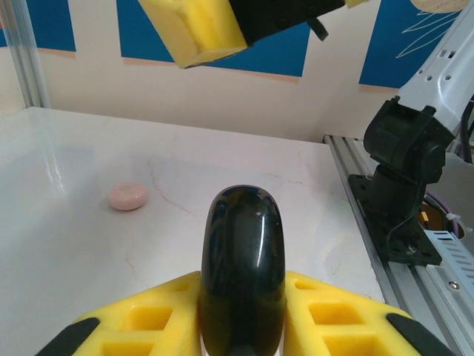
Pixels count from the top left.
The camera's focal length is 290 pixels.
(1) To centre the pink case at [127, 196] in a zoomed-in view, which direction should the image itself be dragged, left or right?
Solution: right
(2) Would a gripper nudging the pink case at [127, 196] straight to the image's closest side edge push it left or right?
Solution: left
